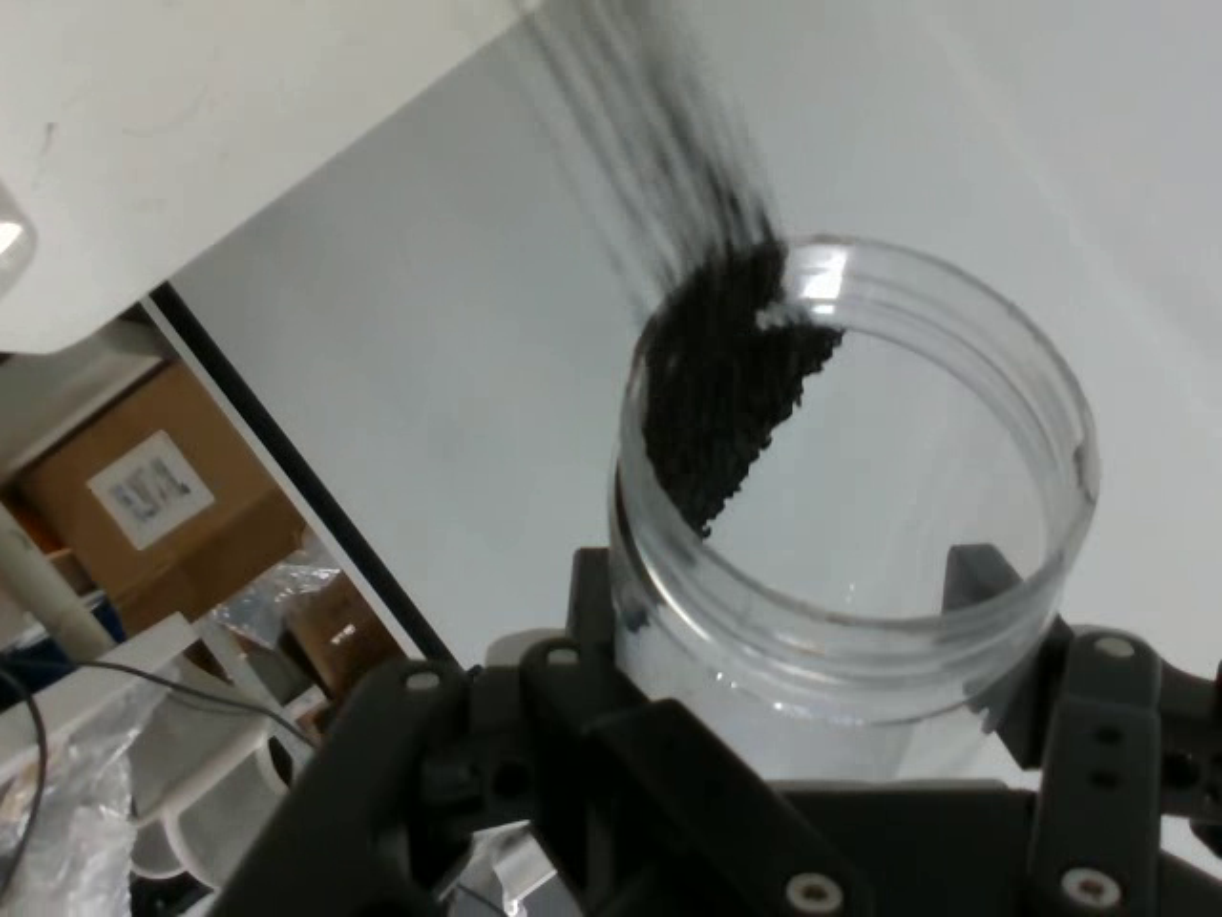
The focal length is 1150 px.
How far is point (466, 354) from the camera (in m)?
1.104
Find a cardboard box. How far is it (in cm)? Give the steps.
Position in the image: (163, 501)
Endpoints: (96, 418), (230, 594)
Apparent size = sqrt((230 - 96)**2 + (594 - 418)**2) = 221 px
True size ~ 24.5 cm
Depth = focal length * true size / apparent size = 1150 * 24.5 / 221 = 127.5 cm
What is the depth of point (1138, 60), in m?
0.970
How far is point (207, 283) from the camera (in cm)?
112.0
